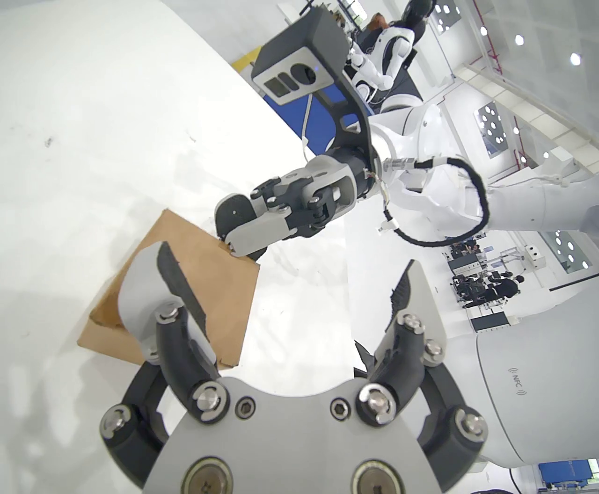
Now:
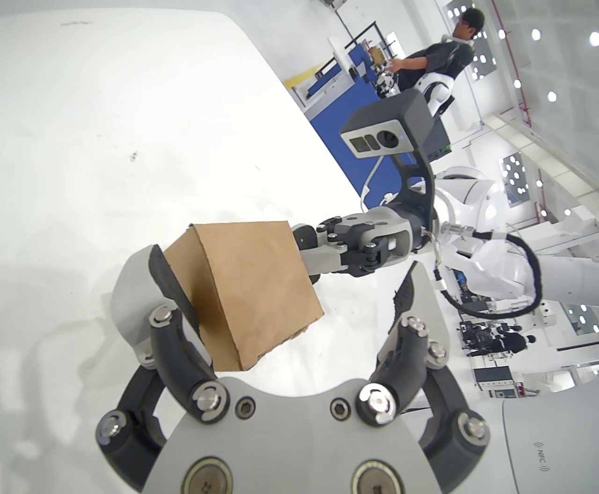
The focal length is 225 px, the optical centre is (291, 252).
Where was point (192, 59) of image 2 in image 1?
[108, 42]
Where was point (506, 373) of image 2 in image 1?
[502, 318]
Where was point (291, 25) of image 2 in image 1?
out of view
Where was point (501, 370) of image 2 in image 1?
[498, 316]
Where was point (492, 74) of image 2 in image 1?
[457, 24]
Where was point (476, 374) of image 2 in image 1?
[474, 323]
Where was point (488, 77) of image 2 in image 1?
[454, 27]
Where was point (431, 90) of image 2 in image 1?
[392, 45]
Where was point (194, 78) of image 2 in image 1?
[112, 60]
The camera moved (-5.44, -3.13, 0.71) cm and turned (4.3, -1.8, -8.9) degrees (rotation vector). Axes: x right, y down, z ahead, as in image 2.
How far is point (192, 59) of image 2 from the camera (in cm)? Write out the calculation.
In image 1: (108, 42)
Lens distortion: too large to triangulate
Depth ≈ 28.2 cm
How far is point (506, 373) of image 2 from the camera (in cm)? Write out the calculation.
In image 1: (502, 318)
Lens distortion: too large to triangulate
Depth ≈ 457.6 cm
